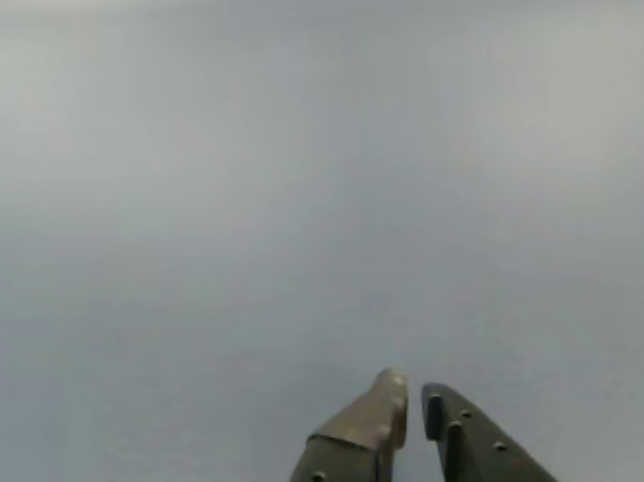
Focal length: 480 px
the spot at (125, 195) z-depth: 7 inches
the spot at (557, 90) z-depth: 7 inches
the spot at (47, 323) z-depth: 7 inches
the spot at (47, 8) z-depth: 9 inches
